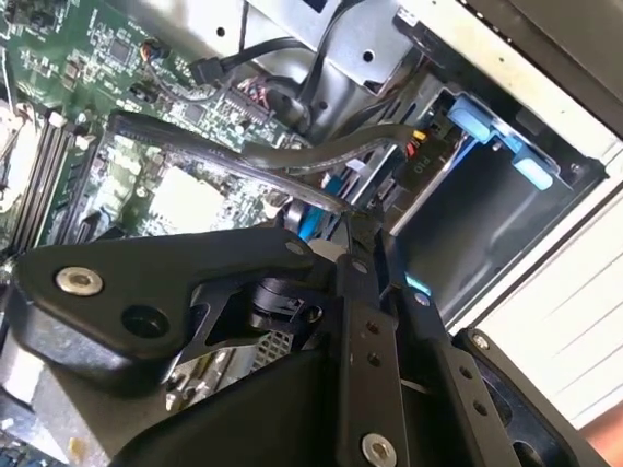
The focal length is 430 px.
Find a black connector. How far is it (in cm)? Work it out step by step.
Location: (204, 70)
Opposite edges: (193, 76), (221, 65)
Size in pixels = √((221 - 193)² + (76 - 65)²) = 30 px
Physical size ≈ 1.9 cm
Depth = focal length × physical size / size in pixels = 430 × 1.9 / 30 = 27.2 cm
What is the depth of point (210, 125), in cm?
30.6
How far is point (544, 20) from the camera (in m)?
0.131
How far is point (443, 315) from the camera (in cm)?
21.4
